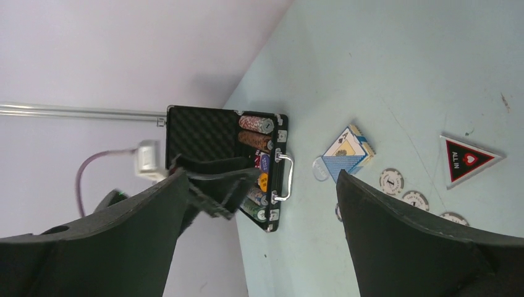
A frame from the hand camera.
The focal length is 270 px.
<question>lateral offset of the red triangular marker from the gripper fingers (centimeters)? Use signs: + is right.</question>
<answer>25.1</answer>
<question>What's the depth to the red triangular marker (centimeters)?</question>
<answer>31.9</answer>
